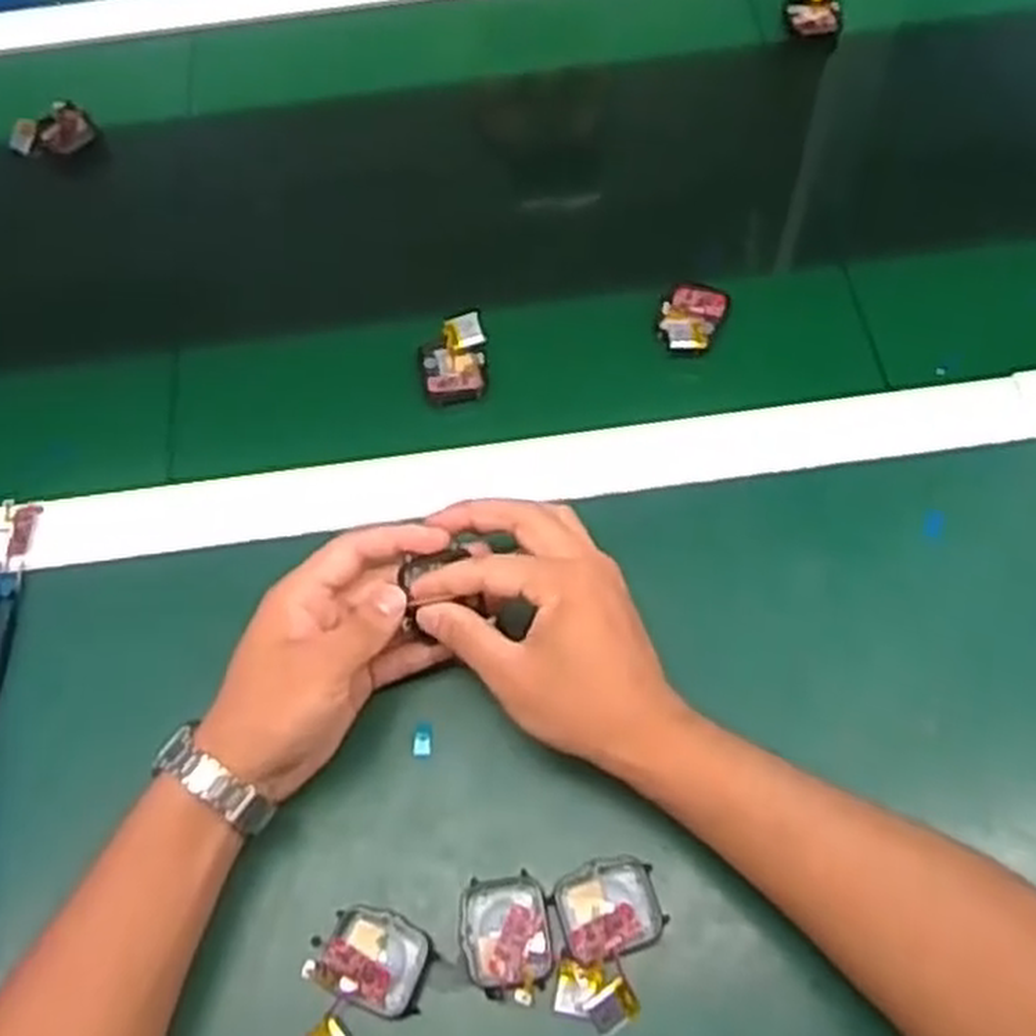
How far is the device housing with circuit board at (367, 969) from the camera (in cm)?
45.3
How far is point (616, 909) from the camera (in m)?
0.449
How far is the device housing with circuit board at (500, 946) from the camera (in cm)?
45.5
